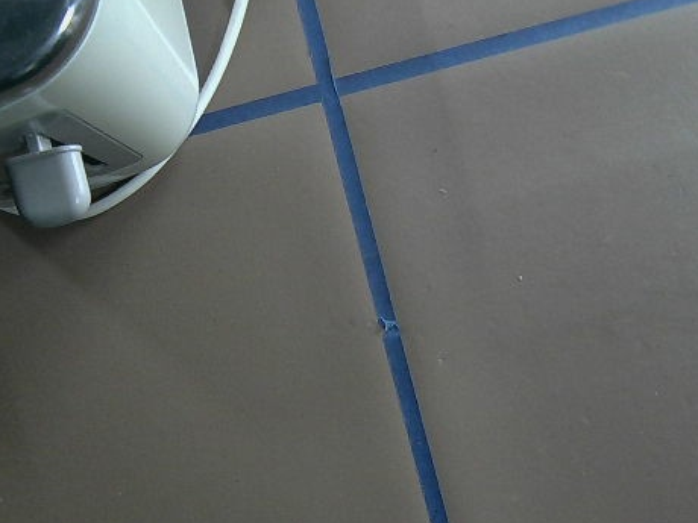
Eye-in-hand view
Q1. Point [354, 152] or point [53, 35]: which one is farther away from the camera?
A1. Point [354, 152]

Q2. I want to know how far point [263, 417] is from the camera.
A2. 15.2 inches

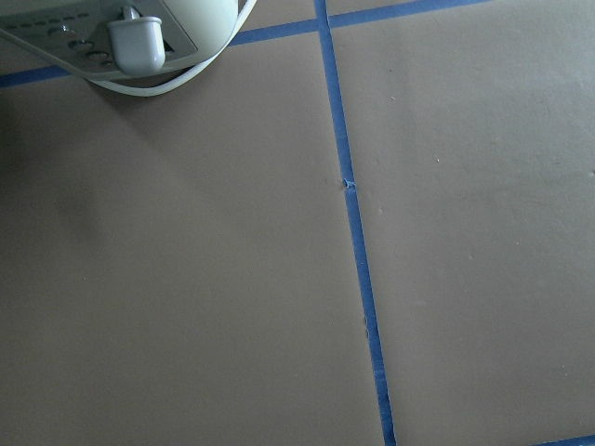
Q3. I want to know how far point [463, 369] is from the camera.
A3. 14.7 inches

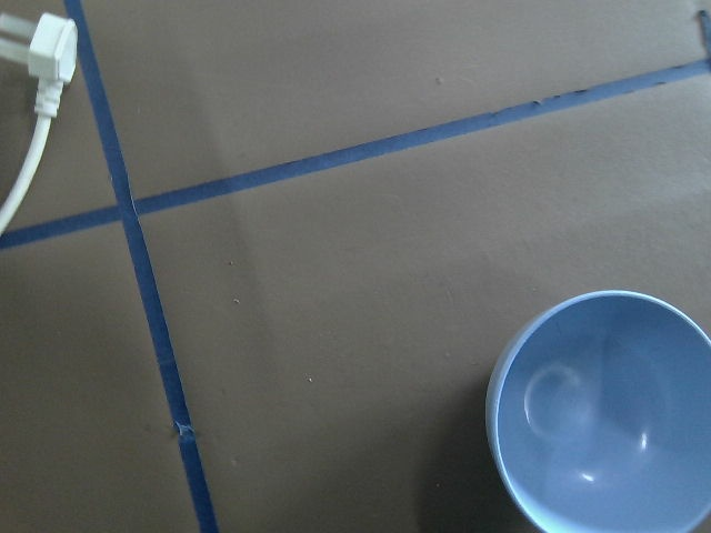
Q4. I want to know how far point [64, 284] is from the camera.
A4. 11.7 inches

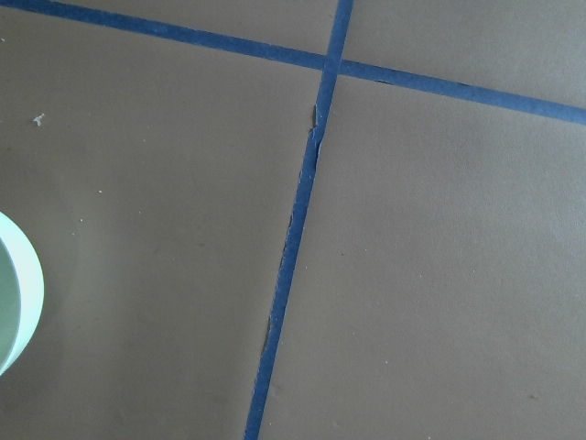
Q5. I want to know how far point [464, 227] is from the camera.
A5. 11.4 inches

